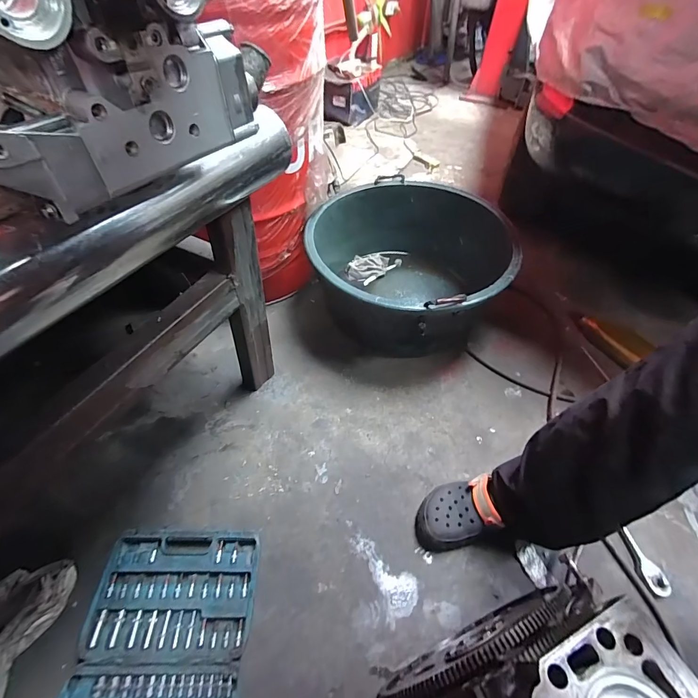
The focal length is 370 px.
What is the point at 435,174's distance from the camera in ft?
6.13

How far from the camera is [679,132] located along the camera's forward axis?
70.9 cm

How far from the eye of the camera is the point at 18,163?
0.25m

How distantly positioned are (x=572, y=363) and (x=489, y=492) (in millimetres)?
599

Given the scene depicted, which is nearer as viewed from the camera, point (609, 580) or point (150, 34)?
point (150, 34)

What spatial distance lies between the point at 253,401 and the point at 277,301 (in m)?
0.39

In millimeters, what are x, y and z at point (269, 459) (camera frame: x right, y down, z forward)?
(-186, 258, 853)

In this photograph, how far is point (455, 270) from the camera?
4.206ft

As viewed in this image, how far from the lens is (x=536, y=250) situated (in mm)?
1330

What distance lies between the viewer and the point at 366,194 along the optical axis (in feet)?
3.85

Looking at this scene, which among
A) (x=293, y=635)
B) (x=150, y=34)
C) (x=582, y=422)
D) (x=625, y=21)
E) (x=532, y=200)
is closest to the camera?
(x=150, y=34)

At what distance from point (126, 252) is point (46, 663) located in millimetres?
699

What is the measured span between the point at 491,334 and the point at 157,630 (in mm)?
1088

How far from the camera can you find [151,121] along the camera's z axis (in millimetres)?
313

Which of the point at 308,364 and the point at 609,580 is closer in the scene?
the point at 609,580

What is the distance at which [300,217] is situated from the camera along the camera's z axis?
1.05 meters

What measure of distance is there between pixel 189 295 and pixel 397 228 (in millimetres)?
837

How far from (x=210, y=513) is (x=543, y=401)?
879 mm

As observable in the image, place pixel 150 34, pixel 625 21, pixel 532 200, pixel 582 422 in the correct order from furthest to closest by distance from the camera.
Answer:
pixel 532 200, pixel 625 21, pixel 582 422, pixel 150 34

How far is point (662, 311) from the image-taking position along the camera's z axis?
3.870 ft

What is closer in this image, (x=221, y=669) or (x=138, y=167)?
(x=138, y=167)

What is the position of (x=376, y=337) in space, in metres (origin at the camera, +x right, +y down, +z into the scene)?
(0.087, -0.036, 1.156)

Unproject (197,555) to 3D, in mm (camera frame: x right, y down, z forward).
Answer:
(-287, 391, 693)
